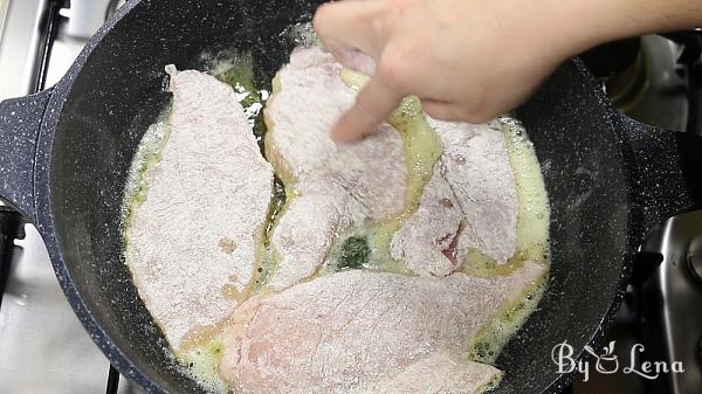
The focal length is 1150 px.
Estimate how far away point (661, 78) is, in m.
0.690
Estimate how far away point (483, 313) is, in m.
0.600
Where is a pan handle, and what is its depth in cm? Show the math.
Location: (661, 171)
Endpoints: (652, 126), (670, 215)
Apparent size = √((670 − 652)² + (215 − 126)²) = 91 px
Real size ≈ 4.5 cm
Depth = focal length × real size / apparent size = 1150 × 4.5 / 91 = 56.9 cm
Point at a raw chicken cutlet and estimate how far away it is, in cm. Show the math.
Location: (200, 211)
Endpoints: (177, 348), (214, 80)
Apparent size = √((214 − 177)² + (348 − 80)²) = 271 px
Real size ≈ 14.5 cm
Depth = focal length × real size / apparent size = 1150 × 14.5 / 271 = 61.5 cm
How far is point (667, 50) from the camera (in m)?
0.697
